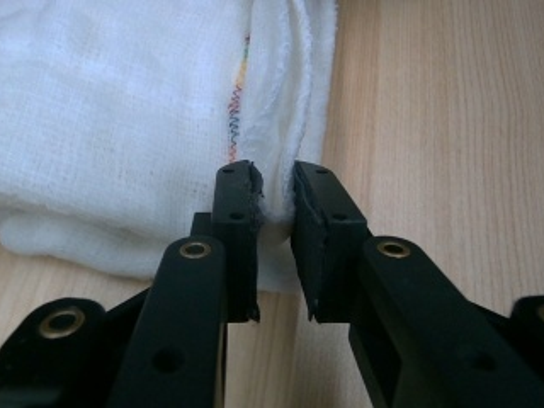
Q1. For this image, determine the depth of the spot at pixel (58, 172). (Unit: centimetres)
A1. 9.7 cm

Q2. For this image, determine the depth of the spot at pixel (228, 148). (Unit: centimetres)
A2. 10.5 cm

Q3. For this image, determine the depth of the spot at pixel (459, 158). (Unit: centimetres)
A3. 14.0 cm

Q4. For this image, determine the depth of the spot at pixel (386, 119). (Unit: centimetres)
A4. 14.6 cm

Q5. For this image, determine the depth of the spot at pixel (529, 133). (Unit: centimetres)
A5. 14.5 cm

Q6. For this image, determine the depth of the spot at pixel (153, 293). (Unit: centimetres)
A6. 6.1 cm

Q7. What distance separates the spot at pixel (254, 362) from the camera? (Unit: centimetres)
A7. 11.0 cm

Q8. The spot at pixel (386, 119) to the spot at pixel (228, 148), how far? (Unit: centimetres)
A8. 7.2 cm

